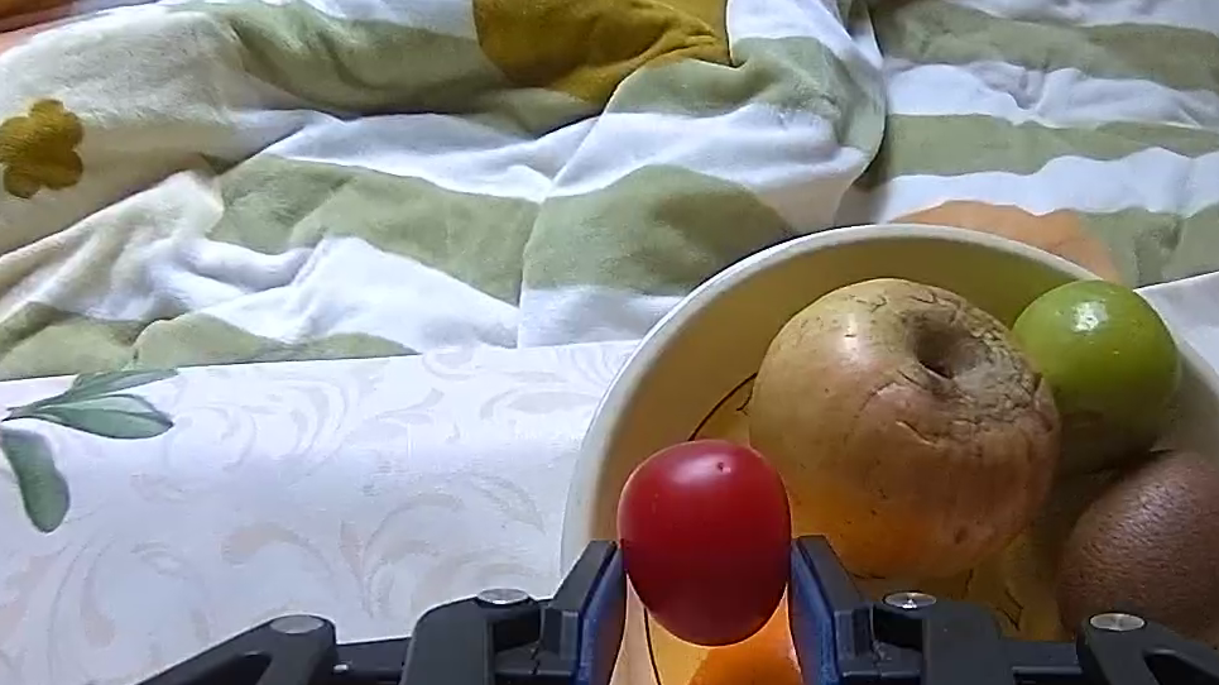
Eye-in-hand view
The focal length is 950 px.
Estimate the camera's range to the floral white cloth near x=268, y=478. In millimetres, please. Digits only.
228
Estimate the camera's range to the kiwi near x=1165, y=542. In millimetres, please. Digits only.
204
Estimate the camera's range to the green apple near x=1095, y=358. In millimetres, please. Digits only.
222
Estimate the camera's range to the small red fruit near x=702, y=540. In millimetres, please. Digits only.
140
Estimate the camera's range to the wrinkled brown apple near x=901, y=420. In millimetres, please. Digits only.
186
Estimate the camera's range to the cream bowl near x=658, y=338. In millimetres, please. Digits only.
225
